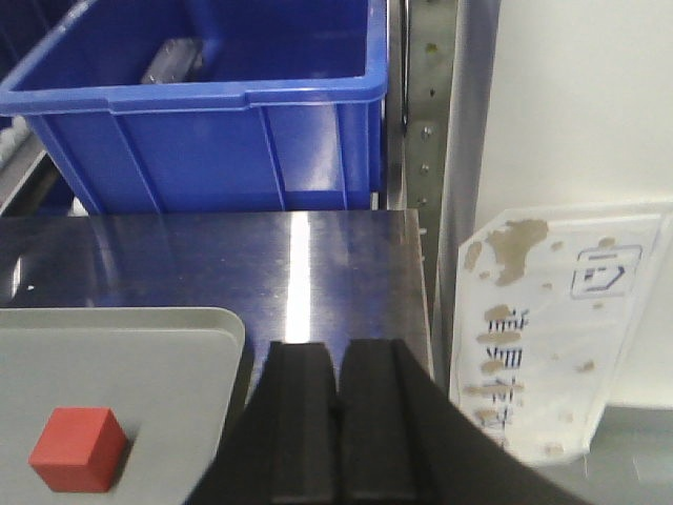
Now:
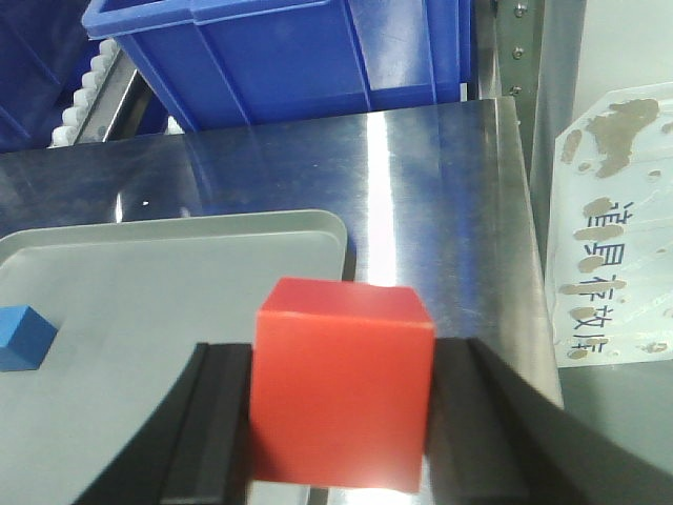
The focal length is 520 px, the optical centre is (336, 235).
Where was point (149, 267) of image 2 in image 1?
[24, 362]
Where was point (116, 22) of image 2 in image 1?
[28, 102]
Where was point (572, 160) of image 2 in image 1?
[474, 268]
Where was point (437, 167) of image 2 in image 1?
[344, 271]
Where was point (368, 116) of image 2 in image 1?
[281, 215]
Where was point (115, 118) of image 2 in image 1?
[15, 193]
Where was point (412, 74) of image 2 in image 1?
[325, 180]
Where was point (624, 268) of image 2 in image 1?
[522, 373]
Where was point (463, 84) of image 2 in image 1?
[374, 193]
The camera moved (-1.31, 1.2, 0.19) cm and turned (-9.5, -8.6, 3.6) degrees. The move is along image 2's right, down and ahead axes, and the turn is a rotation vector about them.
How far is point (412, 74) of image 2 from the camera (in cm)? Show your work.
Match in image 1: (325, 180)
Lens distortion: small
With the camera's turn undone = (325, 180) rotated by (9.5, 8.6, -3.6) degrees = (398, 88)
Disparity in x = 398 - 412 = -14 px
Pixels from centre = 398 - 336 = 62 px
Depth = (focal length · move right - pixels from centre · move ahead) / disparity = (520 · (-1.31) - 62 · 0.19) / (-14) = (-681.2 - 11.78) / (-14) = -692.98 / (-14) = 49.5 cm
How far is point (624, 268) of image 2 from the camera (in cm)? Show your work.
Match in image 1: (522, 373)
Lens distortion: small
With the camera's turn undone = (522, 373) rotated by (9.5, 8.6, -3.6) degrees = (615, 275)
Disparity in x = 615 - 624 = -9 px, too small to triangulate
Estimated depth ≈ 91.7 cm
